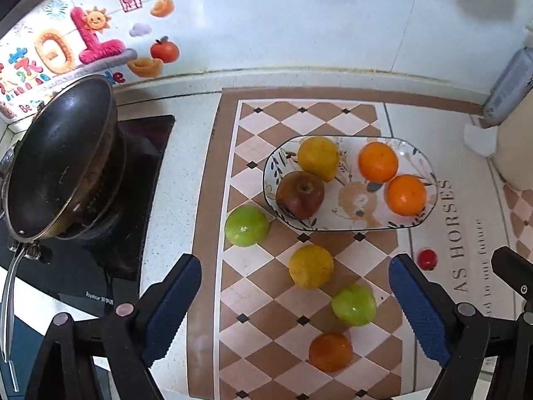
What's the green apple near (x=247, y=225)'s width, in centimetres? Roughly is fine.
My estimate is 6 centimetres.
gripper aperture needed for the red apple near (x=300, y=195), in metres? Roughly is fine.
Best guess: 0.06 metres.
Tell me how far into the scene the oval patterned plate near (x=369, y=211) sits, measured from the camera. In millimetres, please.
Depth: 375 millimetres.
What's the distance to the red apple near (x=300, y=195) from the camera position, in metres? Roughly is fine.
About 0.33 metres from the camera.
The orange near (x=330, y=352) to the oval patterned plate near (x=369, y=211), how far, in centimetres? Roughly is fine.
Approximately 21 centimetres.
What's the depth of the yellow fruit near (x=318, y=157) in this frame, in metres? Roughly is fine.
Its depth is about 0.35 metres.
